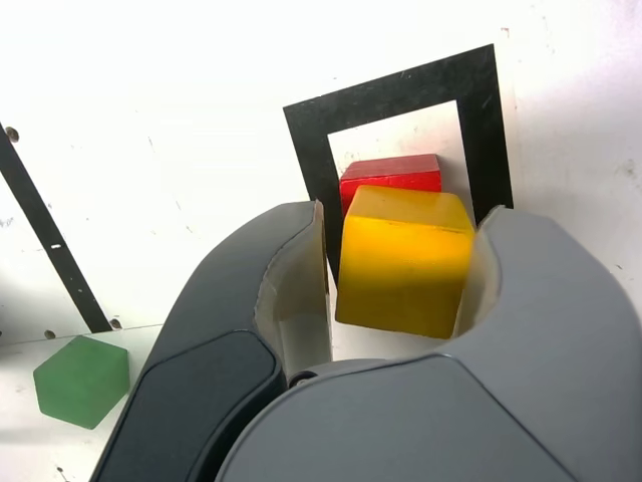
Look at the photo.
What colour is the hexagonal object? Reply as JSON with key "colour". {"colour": "green"}
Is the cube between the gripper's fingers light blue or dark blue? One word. Yellow
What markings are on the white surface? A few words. Black lines and small scuffs
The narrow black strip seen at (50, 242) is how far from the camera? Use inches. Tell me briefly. 10.2 in, roughly.
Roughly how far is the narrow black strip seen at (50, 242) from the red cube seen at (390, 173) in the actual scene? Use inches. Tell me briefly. Best guess: 9.2 in.
